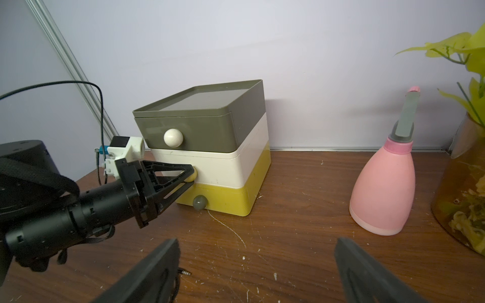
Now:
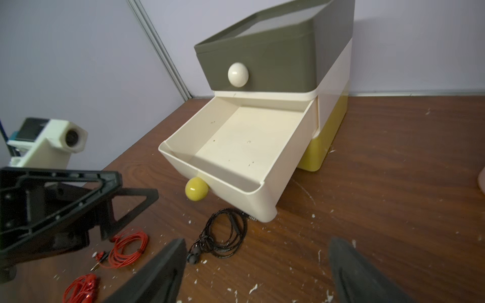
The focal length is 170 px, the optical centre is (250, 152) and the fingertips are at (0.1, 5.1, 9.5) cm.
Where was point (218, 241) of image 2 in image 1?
out of view
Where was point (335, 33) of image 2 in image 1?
[249, 112]
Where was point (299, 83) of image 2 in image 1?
[223, 146]
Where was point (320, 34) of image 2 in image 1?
[235, 115]
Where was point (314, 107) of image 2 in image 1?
[236, 164]
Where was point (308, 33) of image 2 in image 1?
[226, 114]
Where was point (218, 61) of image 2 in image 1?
[155, 125]
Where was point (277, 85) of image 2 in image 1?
[207, 147]
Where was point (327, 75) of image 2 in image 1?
[245, 140]
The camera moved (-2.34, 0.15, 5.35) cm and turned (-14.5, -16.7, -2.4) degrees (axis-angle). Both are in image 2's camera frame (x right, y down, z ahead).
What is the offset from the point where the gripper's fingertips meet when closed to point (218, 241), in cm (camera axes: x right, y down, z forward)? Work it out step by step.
Same point in image 1: out of view, so can't triangulate
Depth ≈ 27.7 cm
Right of the camera ≈ -5.2 cm
Down from the camera ≈ 13.5 cm
From the fingertips = (right, down, depth) − fingertips = (-5.2, 13.5, 27.7) − (0.1, 5.1, 9.5) = (-5.3, 8.4, 18.2) cm
Between the fingers? no
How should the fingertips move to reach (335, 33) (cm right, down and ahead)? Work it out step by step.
Same point in image 1: (249, 112)
Lens distortion: small
Without the rotation = (249, 112) rotated by (14.5, 16.7, 2.4) degrees = (306, 60)
Shift in x = 306 − 335 = -29 px
Pixels from centre = 306 − 250 = 56 px
Depth = (focal length × move right − pixels from centre × move ahead) ÷ shift = (170 × (-2.34) − 56 × 5.35) ÷ (-29) = (-397.8 − 299.6) ÷ (-29) = -697.4 ÷ (-29) = 24.0 cm
Right of the camera ≈ 12.0 cm
Down from the camera ≈ -15.6 cm
From the fingertips = (right, down, depth) − fingertips = (12.0, -15.6, 24.0) − (0.1, 5.1, 9.5) = (11.9, -20.7, 14.5) cm
Between the fingers? no
